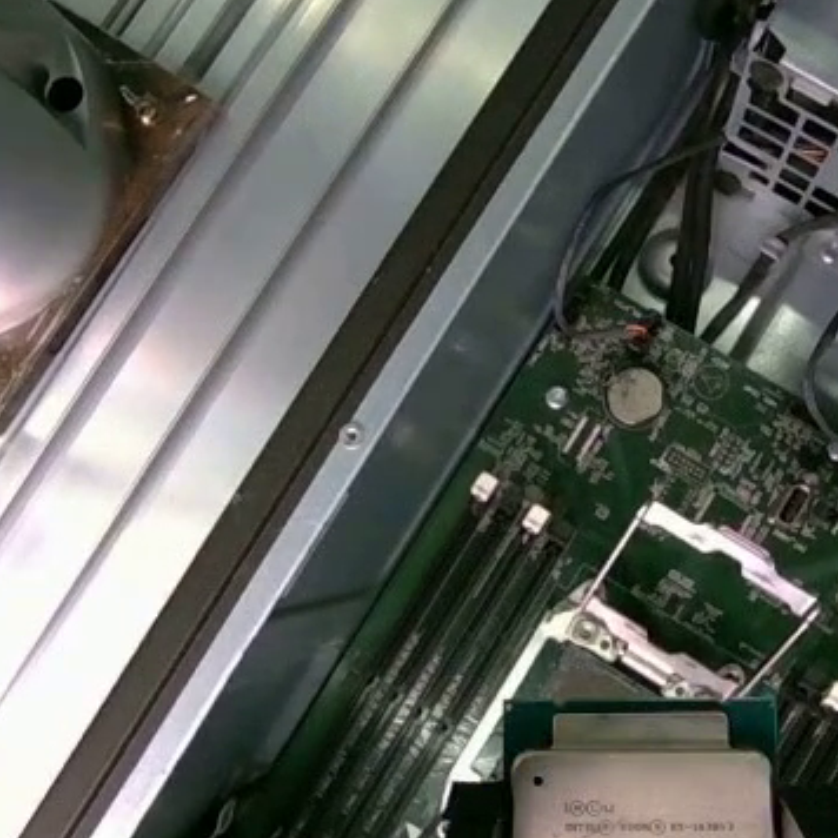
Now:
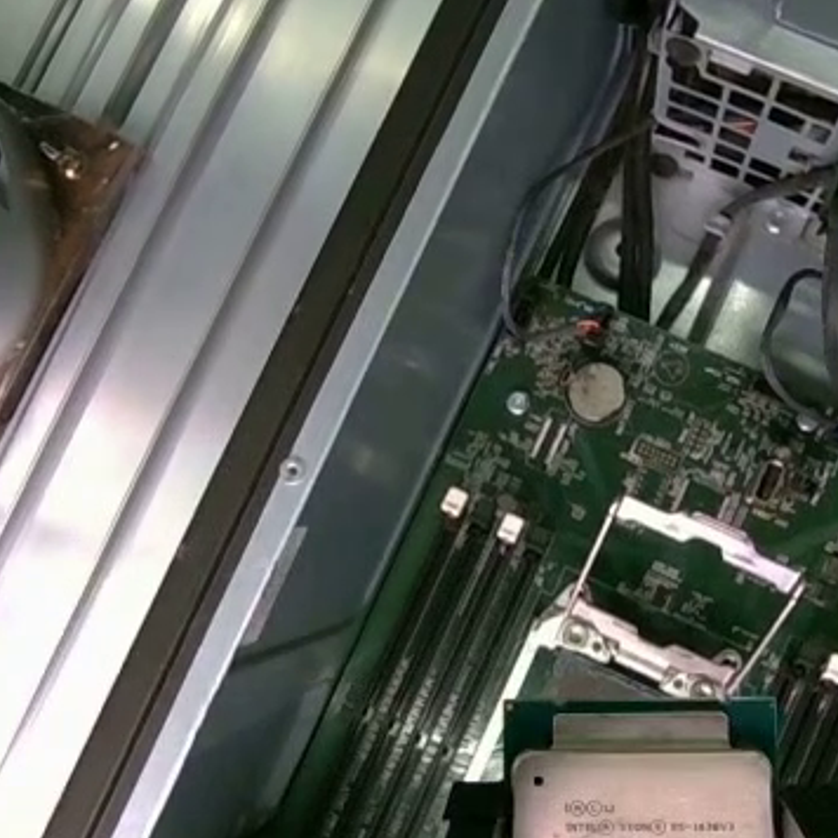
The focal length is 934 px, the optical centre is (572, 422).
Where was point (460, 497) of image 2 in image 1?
[490, 483]
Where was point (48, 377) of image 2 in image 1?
[99, 316]
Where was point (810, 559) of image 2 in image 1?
[824, 586]
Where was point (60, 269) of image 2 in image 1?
[124, 212]
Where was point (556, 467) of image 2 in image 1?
[586, 465]
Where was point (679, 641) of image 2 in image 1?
[686, 650]
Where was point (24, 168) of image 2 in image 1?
[103, 109]
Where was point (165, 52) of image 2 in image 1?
[251, 15]
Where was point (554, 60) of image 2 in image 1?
[641, 68]
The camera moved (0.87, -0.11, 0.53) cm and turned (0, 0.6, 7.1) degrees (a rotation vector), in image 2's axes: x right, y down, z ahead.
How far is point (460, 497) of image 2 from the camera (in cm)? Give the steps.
In image 1: (490, 483)
Lens distortion: small
Corrected for the turn = (490, 483) rotated by (0, -0.6, -7.1) degrees = (488, 493)
Shift in x = 488 - 460 = 28 px
Pixels from centre = 488 - 572 = -84 px
Depth = (focal length * move right - pixels from centre * move ahead) / shift = (934 * 0.87 - (-84) * 0.53) / 28 = (812.58 - (-44.52)) / 28 = 857.1 / 28 = 30.6 cm
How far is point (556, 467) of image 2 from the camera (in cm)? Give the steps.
In image 1: (586, 465)
Lens distortion: small
Corrected for the turn = (586, 465) rotated by (0, -0.6, -7.1) degrees = (581, 464)
Shift in x = 581 - 556 = 25 px
Pixels from centre = 581 - 572 = 9 px
Depth = (focal length * move right - pixels from centre * move ahead) / shift = (934 * 0.87 - 9 * 0.53) / 25 = (812.58 - 4.77) / 25 = 807.81 / 25 = 32.3 cm
